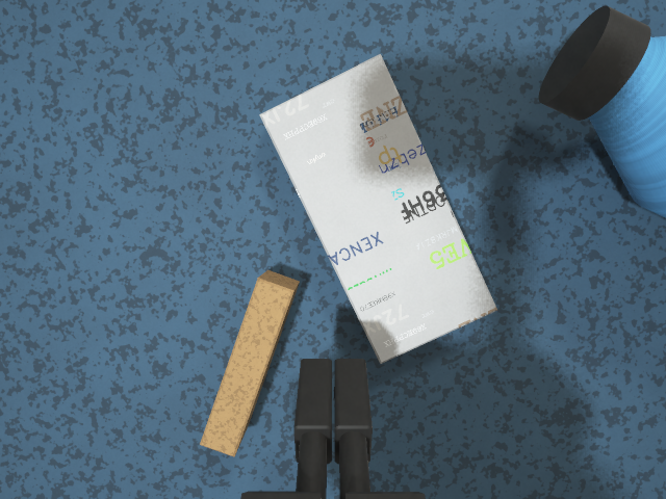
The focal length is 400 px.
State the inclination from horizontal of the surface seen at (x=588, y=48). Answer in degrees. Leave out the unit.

90

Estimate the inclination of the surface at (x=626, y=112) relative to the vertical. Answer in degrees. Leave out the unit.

29

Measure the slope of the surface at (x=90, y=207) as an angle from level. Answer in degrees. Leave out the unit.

0

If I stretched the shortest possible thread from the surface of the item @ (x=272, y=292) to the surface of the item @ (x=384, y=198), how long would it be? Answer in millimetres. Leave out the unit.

16

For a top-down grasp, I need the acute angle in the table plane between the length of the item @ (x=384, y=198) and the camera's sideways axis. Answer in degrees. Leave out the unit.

64

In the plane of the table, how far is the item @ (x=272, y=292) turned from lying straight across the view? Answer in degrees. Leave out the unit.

70

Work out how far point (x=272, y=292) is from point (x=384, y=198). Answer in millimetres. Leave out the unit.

53

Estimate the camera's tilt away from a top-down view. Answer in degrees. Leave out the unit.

5

